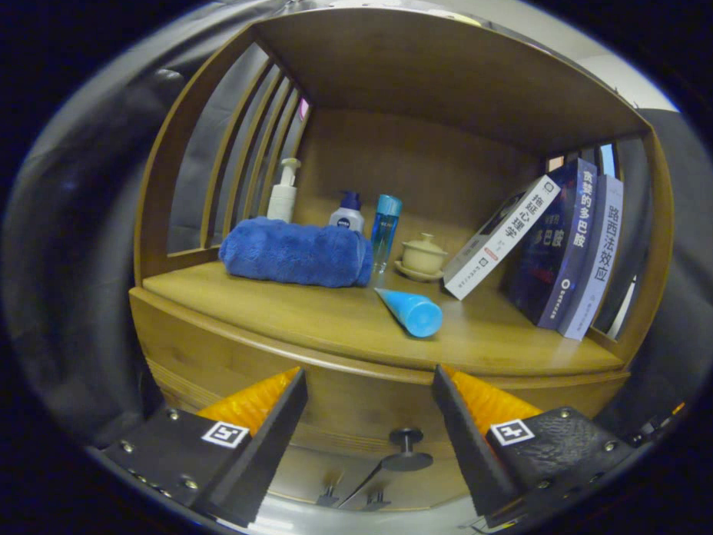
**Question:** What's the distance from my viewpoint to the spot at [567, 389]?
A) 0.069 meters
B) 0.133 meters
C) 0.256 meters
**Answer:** B

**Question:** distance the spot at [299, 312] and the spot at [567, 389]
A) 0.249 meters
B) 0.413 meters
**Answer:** A

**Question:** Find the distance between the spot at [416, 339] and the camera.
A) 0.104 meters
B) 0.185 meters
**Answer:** B

